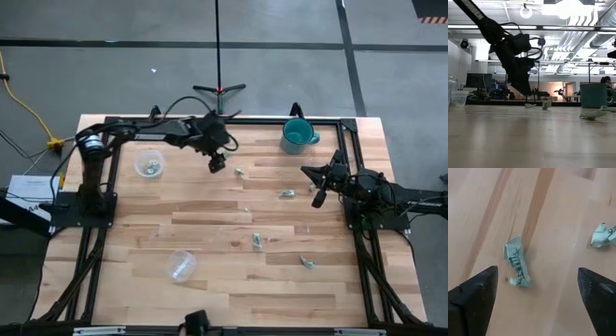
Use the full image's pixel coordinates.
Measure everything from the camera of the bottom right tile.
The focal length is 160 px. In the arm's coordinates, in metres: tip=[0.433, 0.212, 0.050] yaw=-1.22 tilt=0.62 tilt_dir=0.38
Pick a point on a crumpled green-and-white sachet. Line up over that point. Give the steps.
Crumpled green-and-white sachet: pixel (517, 262)
Going straight down, the gripper lands at: (537, 281)
Error right in the picture ≈ -0.019 m
Error up in the picture ≈ 0.016 m
Picture right, in the arm's axes = (cos(yaw), sin(yaw)) = (cos(-1.22), sin(-1.22)) = (0.344, -0.939)
Picture up, in the arm's axes = (-sin(yaw), cos(yaw)) = (0.939, 0.344)
Move = error right * picture right + error up * picture up = -0.019 * (0.344, -0.939) + 0.016 * (0.939, 0.344) = (0.008, 0.023) m
New position = tip + move = (0.433, 0.212) + (0.008, 0.023) = (0.441, 0.235) m
Distance to move = sqrt(0.008^2 + 0.023^2) = 0.024 m
Lined up to begin with (within 0.02 m)? 0.024 >= 0.02, so no
